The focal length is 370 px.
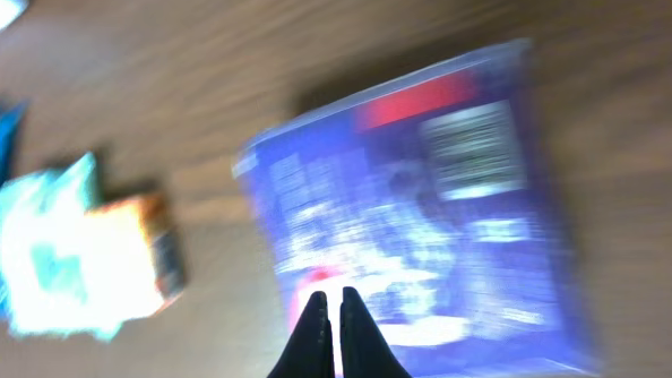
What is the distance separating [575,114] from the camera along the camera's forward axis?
17.3 cm

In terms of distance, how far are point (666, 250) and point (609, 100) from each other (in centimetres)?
7.3

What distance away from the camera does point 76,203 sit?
239 mm

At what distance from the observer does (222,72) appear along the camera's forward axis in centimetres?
22.6

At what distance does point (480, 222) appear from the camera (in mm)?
144

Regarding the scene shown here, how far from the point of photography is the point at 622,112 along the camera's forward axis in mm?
168

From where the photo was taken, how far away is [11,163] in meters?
0.29

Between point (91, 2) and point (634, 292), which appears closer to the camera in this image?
point (634, 292)

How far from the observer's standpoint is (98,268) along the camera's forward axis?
0.774 ft

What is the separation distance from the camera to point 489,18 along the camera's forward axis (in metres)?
0.18

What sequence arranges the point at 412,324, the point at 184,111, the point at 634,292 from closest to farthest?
the point at 412,324 → the point at 634,292 → the point at 184,111

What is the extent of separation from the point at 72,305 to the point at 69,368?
0.11m

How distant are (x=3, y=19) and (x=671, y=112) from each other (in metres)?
0.42

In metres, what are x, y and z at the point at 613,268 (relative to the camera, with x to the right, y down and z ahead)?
(0.132, 0.038, 0.177)

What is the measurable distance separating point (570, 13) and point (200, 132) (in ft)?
0.69

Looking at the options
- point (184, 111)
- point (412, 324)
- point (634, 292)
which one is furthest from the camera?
point (184, 111)

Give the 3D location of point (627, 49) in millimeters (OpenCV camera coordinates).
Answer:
(129, -62, 164)

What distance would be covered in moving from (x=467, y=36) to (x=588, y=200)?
0.10 m

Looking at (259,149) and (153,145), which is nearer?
(259,149)

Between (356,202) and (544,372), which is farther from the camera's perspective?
(544,372)

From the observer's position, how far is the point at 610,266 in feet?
0.58

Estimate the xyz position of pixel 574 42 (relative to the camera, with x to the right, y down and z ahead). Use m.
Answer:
(0.109, -0.067, 0.170)

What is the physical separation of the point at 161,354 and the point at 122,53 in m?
0.22
